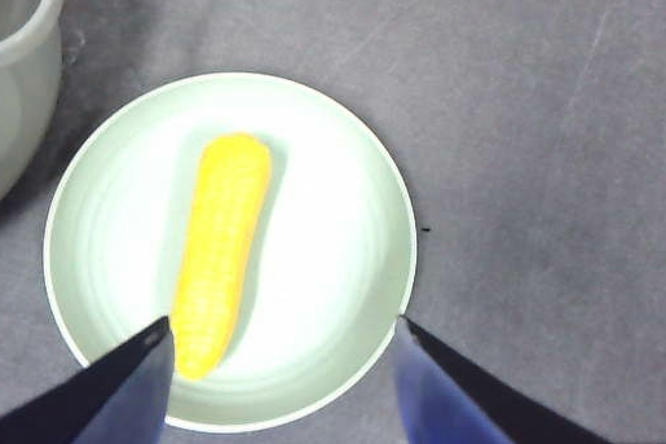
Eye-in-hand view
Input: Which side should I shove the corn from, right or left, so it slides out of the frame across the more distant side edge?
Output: left
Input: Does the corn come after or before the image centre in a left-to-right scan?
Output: before
